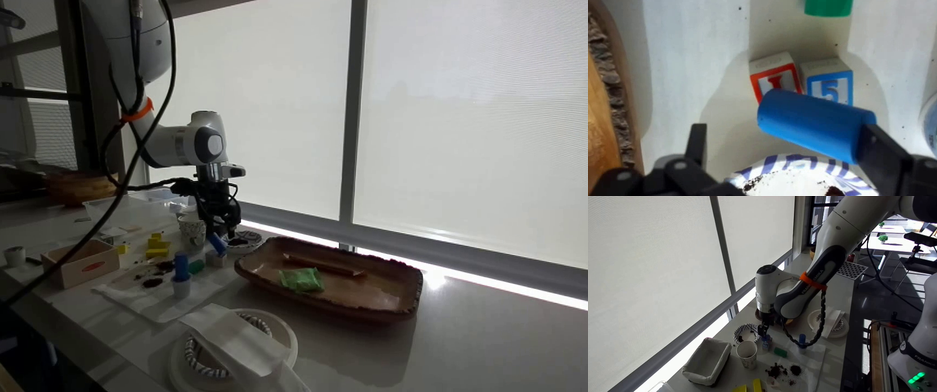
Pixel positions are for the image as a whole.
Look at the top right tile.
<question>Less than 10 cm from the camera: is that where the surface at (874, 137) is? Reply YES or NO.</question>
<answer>NO</answer>
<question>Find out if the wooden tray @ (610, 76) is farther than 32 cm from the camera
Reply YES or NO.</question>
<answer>NO</answer>
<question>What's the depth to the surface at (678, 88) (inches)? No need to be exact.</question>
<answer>About 10 in</answer>
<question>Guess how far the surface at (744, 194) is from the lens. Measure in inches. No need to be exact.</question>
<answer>About 4 in</answer>
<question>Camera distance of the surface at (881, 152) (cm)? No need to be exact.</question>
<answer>About 15 cm</answer>
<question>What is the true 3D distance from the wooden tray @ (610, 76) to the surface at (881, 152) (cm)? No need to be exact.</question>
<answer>About 15 cm</answer>
